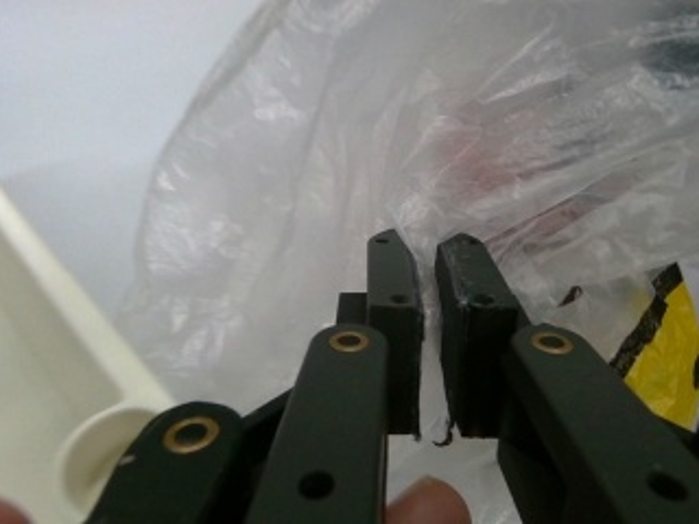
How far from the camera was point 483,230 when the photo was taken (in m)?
0.116

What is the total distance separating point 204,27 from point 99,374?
0.996ft

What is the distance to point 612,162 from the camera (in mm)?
118

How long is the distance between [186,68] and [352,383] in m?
0.275

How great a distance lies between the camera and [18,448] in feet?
0.457

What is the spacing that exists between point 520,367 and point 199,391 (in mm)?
127

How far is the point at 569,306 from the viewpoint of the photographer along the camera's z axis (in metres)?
0.116

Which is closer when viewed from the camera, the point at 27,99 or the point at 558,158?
the point at 558,158

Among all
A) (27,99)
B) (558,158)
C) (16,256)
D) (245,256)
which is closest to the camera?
(16,256)

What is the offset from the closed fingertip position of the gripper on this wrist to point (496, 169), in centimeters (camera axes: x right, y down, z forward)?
(2.3, -3.2, 1.0)

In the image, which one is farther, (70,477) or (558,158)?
(558,158)

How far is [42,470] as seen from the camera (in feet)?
0.448

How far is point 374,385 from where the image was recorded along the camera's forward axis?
63mm

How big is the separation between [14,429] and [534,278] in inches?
6.00

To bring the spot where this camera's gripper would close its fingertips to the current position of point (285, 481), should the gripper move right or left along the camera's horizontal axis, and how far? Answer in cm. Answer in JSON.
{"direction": "left", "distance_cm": 2.2}

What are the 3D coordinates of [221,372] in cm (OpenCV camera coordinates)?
(-4.4, 3.9, 16.8)

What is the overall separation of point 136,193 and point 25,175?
1.82 inches

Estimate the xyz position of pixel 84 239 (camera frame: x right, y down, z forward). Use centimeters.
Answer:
(-10.6, -0.9, 19.4)

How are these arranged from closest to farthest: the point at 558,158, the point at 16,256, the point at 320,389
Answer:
the point at 320,389, the point at 16,256, the point at 558,158

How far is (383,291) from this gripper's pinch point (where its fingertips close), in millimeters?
32

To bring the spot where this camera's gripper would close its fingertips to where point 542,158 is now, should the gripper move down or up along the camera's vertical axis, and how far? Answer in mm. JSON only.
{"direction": "up", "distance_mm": 35}

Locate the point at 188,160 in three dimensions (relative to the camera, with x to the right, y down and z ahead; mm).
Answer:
(-73, -47, 221)

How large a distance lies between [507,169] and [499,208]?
12mm

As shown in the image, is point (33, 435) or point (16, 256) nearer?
point (16, 256)

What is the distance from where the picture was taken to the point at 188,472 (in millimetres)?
52

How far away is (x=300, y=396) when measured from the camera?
0.203 feet

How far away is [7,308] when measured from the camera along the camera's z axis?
163 millimetres
